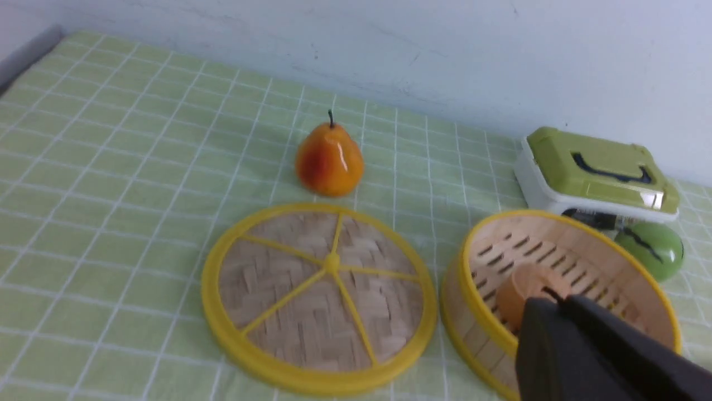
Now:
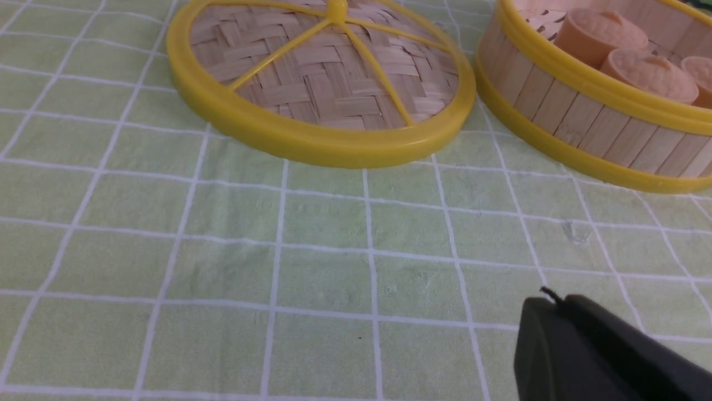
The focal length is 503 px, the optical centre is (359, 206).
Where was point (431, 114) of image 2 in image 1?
[394, 353]
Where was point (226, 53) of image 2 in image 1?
[244, 298]
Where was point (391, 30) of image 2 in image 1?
[373, 271]
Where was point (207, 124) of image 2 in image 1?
[222, 356]
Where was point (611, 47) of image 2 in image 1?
hidden
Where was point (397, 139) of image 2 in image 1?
[362, 381]
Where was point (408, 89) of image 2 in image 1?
[378, 330]
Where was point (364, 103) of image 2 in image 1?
[341, 347]
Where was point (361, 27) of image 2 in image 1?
[350, 273]
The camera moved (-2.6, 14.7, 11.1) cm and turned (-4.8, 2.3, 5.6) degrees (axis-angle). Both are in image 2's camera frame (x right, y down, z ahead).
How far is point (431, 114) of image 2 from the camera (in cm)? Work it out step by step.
Match in image 1: (394, 353)
Lens distortion: small
Without the rotation = (394, 353) rotated by (4.8, -2.3, -5.6) degrees = (385, 305)
Disparity in y = 305 - 114 = 191 px
Pixels from centre = 305 - 206 = 99 px
Depth = (focal length × move down - pixels from centre × move ahead) / disparity = (503 × 14.7 - 99 × 11.1) / 191 = (7394.1 - 1098.9) / 191 = 6295.2 / 191 = 33.0 cm
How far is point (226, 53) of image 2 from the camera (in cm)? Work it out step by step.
Match in image 1: (244, 298)
Lens distortion: small
Without the rotation = (244, 298) rotated by (4.8, -2.3, -5.6) degrees = (232, 267)
Disparity in y = 267 - 53 = 214 px
Pixels from centre = 267 - 206 = 61 px
Depth = (focal length × move down - pixels from centre × move ahead) / disparity = (503 × 14.7 - 61 × 11.1) / 214 = (7394.1 - 677.1) / 214 = 6717 / 214 = 31.4 cm
